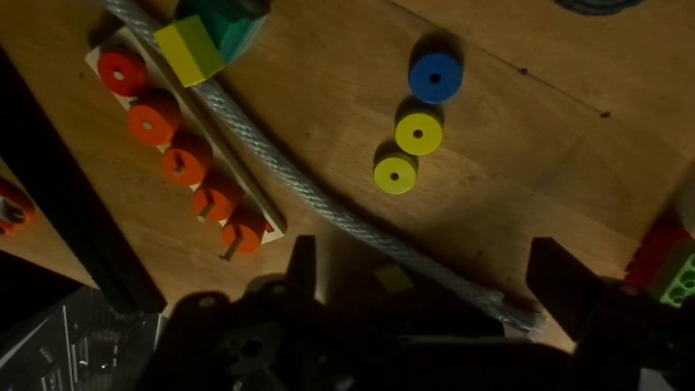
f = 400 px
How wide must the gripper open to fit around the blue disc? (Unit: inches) 1.4 in
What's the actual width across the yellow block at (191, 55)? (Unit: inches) 1.1 in
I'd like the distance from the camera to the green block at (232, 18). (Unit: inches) 9.6 in
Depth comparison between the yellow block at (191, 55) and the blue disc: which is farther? the blue disc
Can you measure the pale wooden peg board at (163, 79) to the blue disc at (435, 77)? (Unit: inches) 8.2 in
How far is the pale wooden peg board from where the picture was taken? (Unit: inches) 12.3 in
